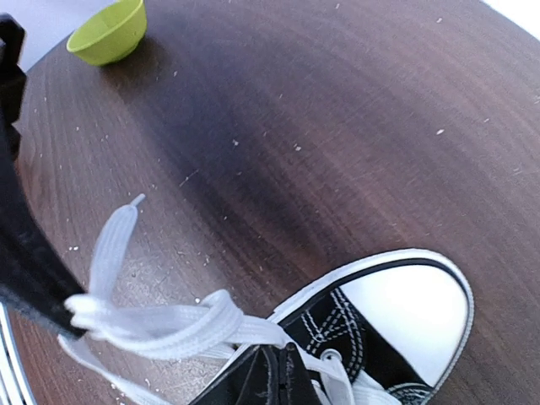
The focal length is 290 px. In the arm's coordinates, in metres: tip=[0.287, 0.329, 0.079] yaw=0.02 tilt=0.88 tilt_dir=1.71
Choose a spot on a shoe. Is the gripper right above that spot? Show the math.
Shoe: pixel (375, 332)
Where the gripper would land: (294, 345)
Gap right in the image ≈ 0.039 m
Gap up in the image ≈ 0.005 m
Image right, in the arm's axes = (cos(yaw), sin(yaw)) = (cos(0.02), sin(0.02)) = (1.000, 0.020)
Image up, in the arm's axes = (-sin(yaw), cos(yaw)) = (-0.020, 1.000)
Move = gap right × image right + gap up × image up = 0.039 × (1.000, 0.020) + 0.005 × (-0.020, 1.000) = (0.039, 0.006) m
New position = tip + move = (0.287, 0.329) + (0.039, 0.006) = (0.326, 0.335) m
Length of the move = √(0.039² + 0.006²) = 0.039 m
Lined up (within 0.02 m)? 0.039 ≥ 0.02, so no
